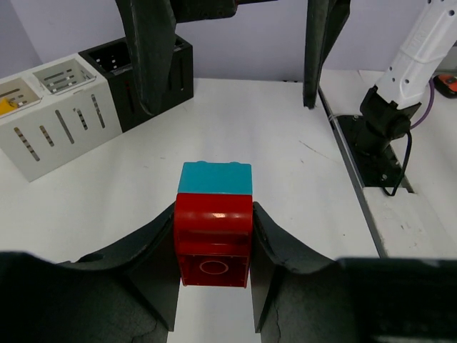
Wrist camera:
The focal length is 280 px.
What's the distance to the red-and-teal plastic brick at x=202, y=178 from the camera position, in centimeters? Just the number.
12.4
Which of the black bin at x=110, y=58 and the white bin at x=66, y=116 is the camera farther from?
black bin
Guess the length of the red-and-teal plastic brick at x=202, y=178. Give it in centimeters. Just the number.
3.1
